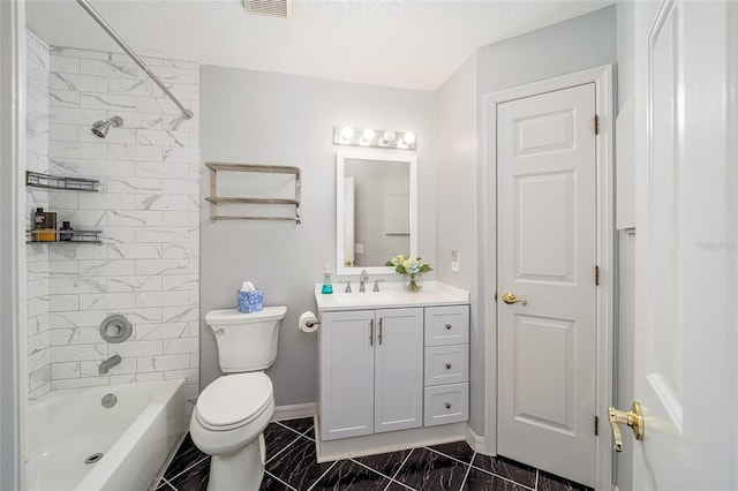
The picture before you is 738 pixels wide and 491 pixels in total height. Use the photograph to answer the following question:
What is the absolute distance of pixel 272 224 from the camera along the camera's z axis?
2.14 meters

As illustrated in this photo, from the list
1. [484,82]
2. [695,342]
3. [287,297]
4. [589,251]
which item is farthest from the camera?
[287,297]

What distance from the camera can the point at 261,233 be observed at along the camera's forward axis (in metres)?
2.13

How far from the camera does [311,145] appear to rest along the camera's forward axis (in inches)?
87.0

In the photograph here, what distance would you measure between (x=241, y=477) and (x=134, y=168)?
1.92 m

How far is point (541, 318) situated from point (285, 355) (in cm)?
171

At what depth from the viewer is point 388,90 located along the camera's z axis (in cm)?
233

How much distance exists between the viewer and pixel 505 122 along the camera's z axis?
1.74m

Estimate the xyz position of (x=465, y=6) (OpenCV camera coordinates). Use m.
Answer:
(0.50, -1.25, 1.55)

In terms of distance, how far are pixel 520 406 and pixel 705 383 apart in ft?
5.40

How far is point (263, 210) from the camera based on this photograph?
2.13m

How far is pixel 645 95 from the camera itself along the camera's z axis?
0.60 metres

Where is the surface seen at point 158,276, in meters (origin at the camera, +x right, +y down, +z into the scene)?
(-1.40, 0.20, 1.97)

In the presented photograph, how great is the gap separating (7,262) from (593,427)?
2228mm

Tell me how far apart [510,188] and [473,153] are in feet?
1.07

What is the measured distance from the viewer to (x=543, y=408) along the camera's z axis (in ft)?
5.43

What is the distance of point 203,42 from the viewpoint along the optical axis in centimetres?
183

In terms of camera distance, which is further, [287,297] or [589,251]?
[287,297]

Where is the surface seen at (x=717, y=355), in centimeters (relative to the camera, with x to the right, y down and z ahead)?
(39, 12, 33)

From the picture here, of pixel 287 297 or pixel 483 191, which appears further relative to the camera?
pixel 287 297

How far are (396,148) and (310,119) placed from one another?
686mm

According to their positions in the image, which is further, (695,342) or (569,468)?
(569,468)

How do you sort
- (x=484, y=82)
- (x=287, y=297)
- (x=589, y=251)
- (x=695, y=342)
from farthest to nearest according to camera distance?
(x=287, y=297)
(x=484, y=82)
(x=589, y=251)
(x=695, y=342)
